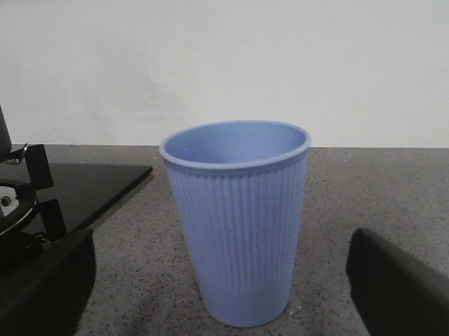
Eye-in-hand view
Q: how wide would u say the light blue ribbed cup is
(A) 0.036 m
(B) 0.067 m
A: (B)
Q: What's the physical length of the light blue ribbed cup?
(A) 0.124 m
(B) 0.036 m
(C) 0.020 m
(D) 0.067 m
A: (A)
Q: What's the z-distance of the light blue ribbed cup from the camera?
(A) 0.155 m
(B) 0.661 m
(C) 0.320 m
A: (A)
